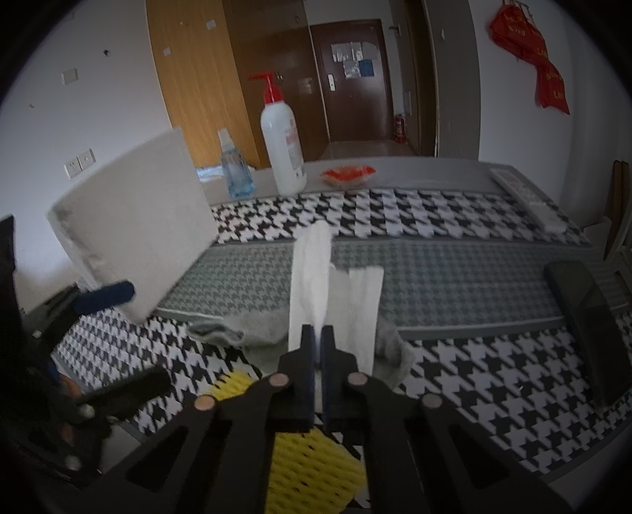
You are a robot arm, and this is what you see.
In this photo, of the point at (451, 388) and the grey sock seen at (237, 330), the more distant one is the grey sock seen at (237, 330).
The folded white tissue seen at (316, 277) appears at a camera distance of 147 millimeters.
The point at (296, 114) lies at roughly 1955 millimeters from the camera.
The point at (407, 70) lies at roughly 2016 millimeters from the camera.
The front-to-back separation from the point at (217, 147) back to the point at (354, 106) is 1645 millimeters.
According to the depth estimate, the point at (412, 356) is 127 millimeters from the camera.
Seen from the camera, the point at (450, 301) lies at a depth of 174 millimeters.
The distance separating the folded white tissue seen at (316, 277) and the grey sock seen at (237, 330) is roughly 66 millimeters.
